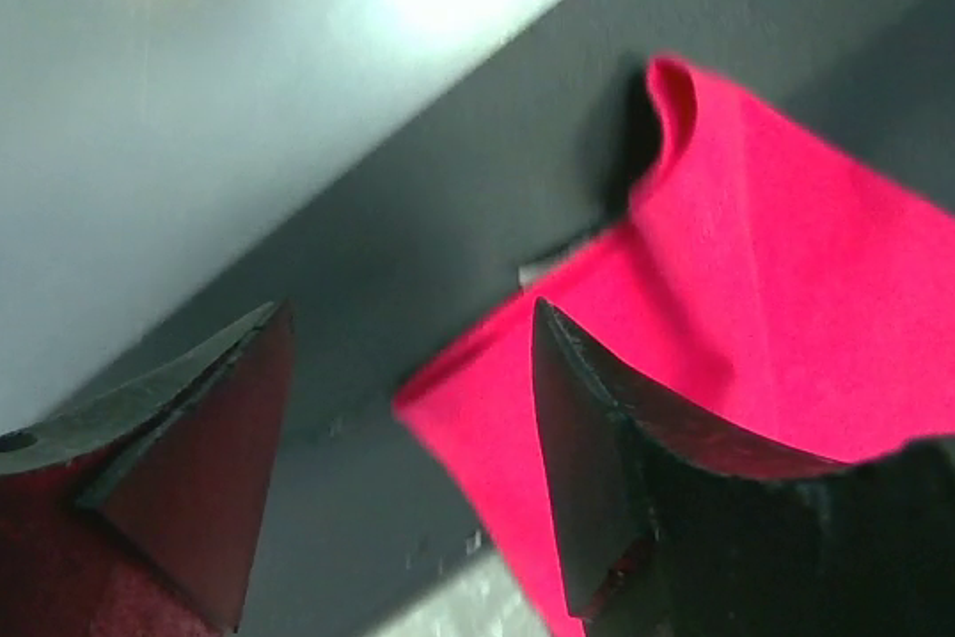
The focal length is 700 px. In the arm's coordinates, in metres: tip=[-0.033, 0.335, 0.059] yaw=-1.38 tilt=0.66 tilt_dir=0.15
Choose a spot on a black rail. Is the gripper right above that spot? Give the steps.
Black rail: pixel (384, 236)
Where the gripper would land: (410, 267)
Offset right in the image ≈ -0.007 m
Offset up in the image ≈ 0.008 m
Image right, in the arm's axes = (cos(yaw), sin(yaw)) = (cos(-1.38), sin(-1.38)) = (0.190, -0.982)
Image up, in the arm's axes = (-sin(yaw), cos(yaw)) = (0.982, 0.190)
Move = offset right × image right + offset up × image up = -0.007 × (0.190, -0.982) + 0.008 × (0.982, 0.190) = (0.007, 0.008) m
Target = tip + move = (-0.033, 0.335) + (0.007, 0.008) = (-0.026, 0.343) m
Length of the move = √(0.007² + 0.008²) = 0.011 m
Lined up (within 0.02 m)? 0.011 < 0.02, so yes
